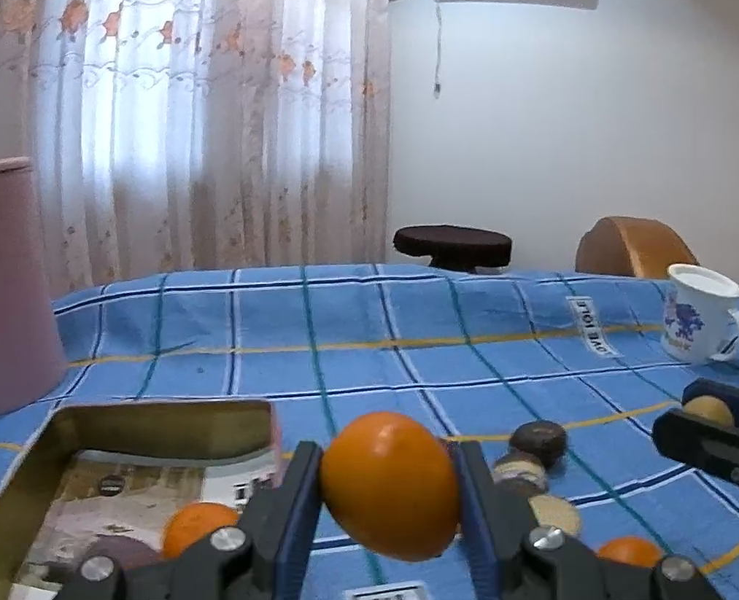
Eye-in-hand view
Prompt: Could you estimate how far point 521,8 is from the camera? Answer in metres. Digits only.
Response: 2.14

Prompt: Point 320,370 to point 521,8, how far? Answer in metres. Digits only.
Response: 2.69

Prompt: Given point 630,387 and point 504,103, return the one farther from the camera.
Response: point 504,103

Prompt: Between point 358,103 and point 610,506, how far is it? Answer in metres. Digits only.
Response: 2.29

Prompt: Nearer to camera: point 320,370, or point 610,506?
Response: point 610,506

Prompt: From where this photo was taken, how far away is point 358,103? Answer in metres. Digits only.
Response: 2.18

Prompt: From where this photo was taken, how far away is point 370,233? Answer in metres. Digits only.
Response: 2.52

